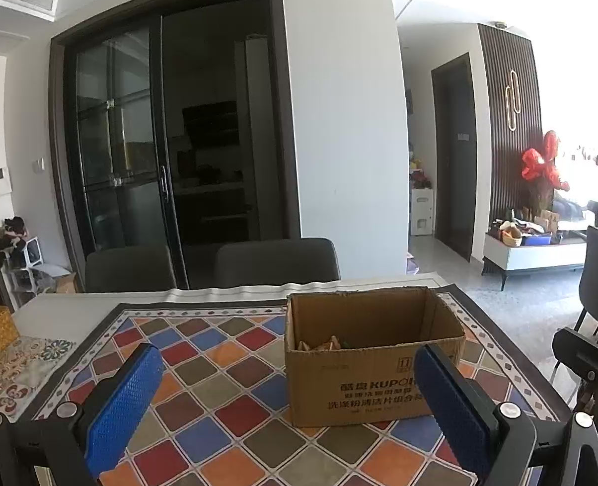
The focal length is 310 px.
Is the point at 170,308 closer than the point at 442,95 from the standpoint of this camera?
Yes

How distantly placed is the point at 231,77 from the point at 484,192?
227.7 centimetres

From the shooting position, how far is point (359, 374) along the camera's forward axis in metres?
0.340

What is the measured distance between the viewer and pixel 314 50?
1.320 meters

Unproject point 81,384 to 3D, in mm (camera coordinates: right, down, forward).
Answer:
(-430, 276, 442)

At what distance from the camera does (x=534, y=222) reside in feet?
7.040

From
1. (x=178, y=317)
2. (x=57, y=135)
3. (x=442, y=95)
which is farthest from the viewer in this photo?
(x=442, y=95)

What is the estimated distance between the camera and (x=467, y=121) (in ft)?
8.536

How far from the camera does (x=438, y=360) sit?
0.095 metres

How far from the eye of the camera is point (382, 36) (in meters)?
1.293

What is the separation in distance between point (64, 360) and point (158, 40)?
1716 millimetres

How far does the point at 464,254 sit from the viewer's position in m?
2.954

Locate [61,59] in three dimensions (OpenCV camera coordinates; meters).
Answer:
(-1.561, -1.269, 1.295)

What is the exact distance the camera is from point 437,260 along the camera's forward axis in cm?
287.6

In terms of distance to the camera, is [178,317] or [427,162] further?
[427,162]

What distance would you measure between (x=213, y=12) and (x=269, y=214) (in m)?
1.347

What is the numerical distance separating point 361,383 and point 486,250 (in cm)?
255.5

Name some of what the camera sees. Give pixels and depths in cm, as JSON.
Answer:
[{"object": "checkered cloth", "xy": [241, 467], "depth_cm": 31.3}, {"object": "counter", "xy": [58, 303], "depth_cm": 78.9}, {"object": "open cardboard box", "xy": [370, 363], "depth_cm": 33.4}]
